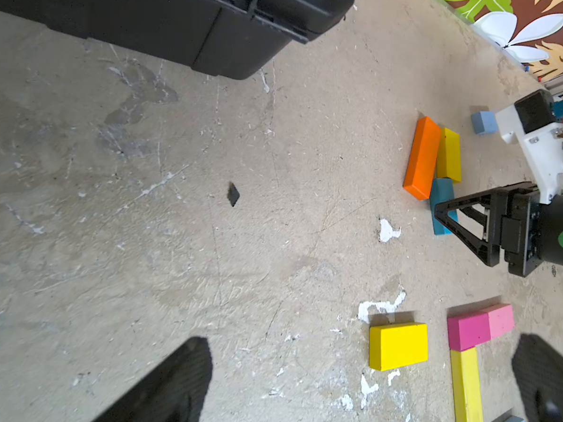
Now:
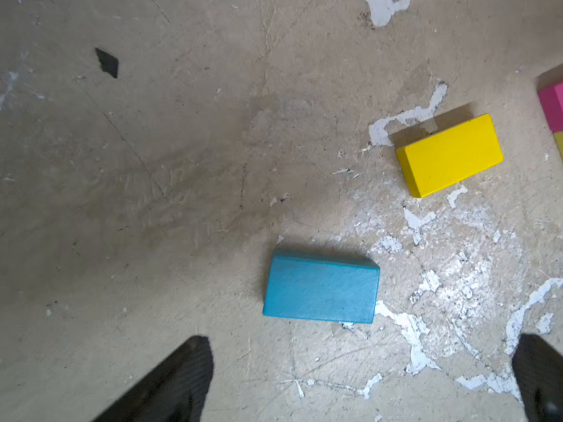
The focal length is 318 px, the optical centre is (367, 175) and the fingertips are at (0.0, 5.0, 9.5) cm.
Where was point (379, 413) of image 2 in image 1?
out of view
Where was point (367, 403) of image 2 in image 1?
out of view
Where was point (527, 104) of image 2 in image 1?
[441, 324]
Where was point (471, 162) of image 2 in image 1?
[411, 354]
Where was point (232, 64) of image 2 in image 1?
[301, 229]
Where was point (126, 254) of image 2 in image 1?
[170, 345]
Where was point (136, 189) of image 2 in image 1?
[204, 292]
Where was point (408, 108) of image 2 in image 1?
[383, 300]
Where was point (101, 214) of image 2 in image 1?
[170, 303]
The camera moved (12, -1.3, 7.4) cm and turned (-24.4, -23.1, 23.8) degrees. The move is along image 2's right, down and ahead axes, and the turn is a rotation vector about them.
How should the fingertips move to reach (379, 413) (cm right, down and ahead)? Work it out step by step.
In image 1: out of view, so can't triangulate
Estimated depth ~ 19.0 cm
Right of the camera ~ 0.7 cm
Down from the camera ~ 13.3 cm
From the fingertips = (right, down, depth) - fingertips = (0.7, 13.3, 19.0) - (0.0, 5.0, 9.5) = (0.7, 8.3, 9.5) cm
If I closed now, would that point be between the fingertips? no
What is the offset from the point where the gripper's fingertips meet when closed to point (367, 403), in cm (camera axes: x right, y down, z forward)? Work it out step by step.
In image 1: out of view, so can't triangulate
Estimated depth ~ 18.8 cm
Right of the camera ~ 0.0 cm
Down from the camera ~ 12.7 cm
From the fingertips = (right, down, depth) - fingertips = (0.0, 12.7, 18.8) - (0.0, 5.0, 9.5) = (0.0, 7.7, 9.3) cm
If I closed now, would that point be between the fingertips? no
